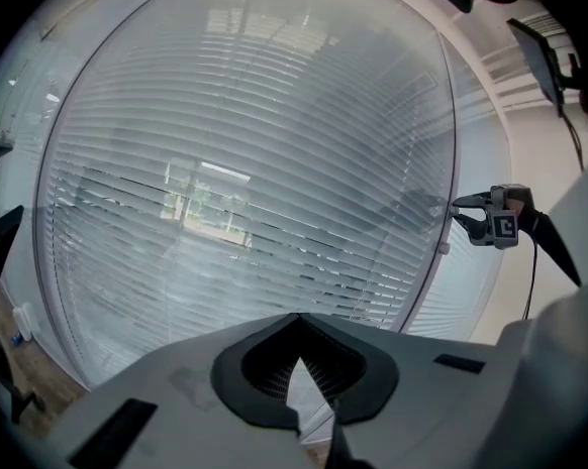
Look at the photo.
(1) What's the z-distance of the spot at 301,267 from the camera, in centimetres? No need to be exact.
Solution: 25 cm.
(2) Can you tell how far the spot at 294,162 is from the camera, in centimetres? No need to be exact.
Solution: It's roughly 23 cm from the lens.
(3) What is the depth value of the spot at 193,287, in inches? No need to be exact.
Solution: The spot at 193,287 sits about 9 in away.
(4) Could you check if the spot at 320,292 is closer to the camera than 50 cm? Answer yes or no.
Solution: Yes.
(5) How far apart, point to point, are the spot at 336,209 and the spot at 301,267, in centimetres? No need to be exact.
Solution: Straight line: 12 cm.
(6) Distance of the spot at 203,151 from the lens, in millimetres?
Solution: 197 mm or so.
